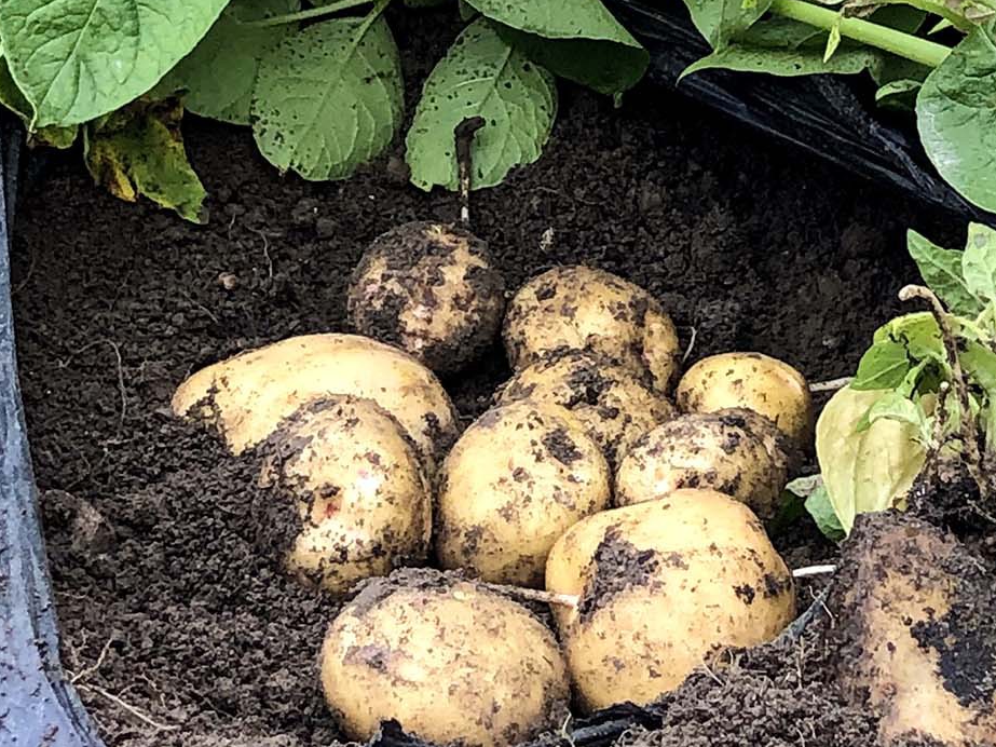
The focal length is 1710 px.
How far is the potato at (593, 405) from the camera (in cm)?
58.5
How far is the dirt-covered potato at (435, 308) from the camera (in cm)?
62.4
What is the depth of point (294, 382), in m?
0.56
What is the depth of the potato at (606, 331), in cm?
62.7
